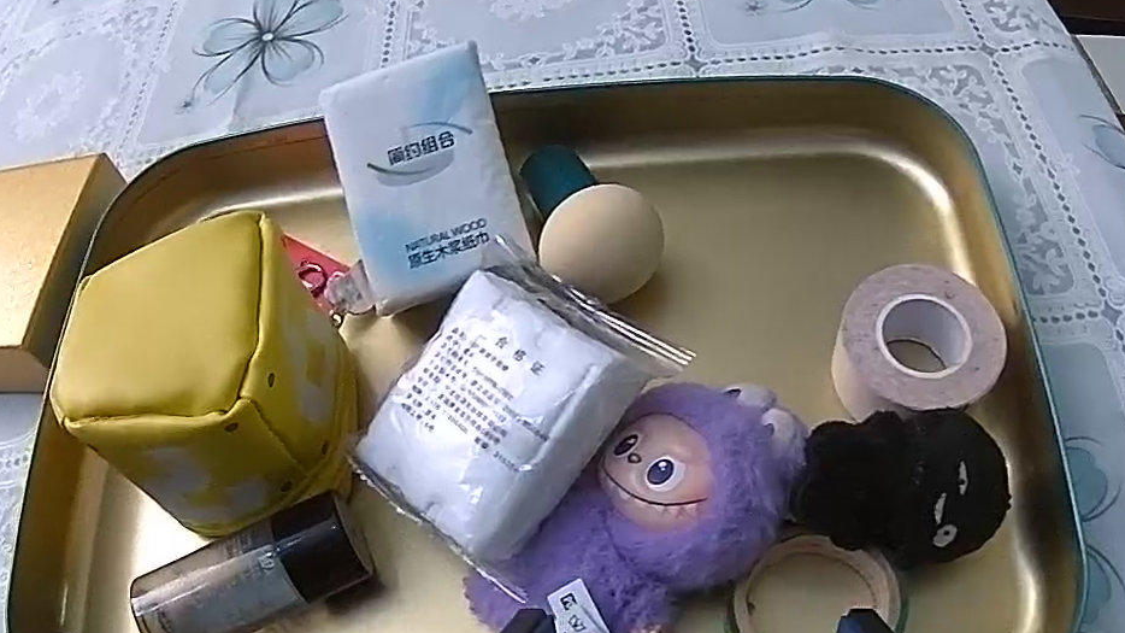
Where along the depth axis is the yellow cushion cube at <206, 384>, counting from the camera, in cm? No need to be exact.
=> roughly 20cm
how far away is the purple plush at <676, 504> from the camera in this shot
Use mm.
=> roughly 221mm
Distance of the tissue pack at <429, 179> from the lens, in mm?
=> roughly 261mm
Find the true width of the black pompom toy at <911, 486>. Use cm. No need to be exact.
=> roughly 4cm
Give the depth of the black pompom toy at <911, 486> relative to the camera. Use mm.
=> roughly 223mm
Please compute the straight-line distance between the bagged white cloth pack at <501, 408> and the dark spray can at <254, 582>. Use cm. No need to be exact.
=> roughly 9cm
